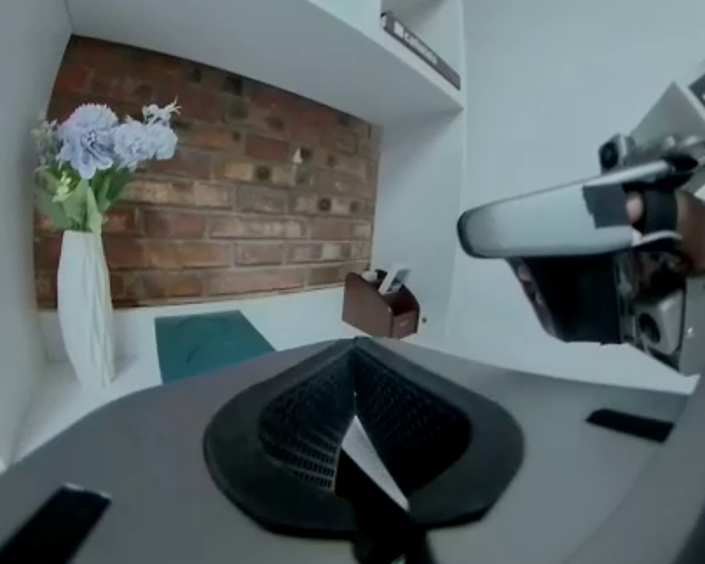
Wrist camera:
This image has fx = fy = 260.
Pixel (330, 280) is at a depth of 28.4 inches.
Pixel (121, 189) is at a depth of 9.8 inches.
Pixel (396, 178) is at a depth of 24.0 inches.
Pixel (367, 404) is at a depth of 4.4 inches.
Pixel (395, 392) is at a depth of 3.6 inches.
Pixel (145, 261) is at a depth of 16.4 inches.
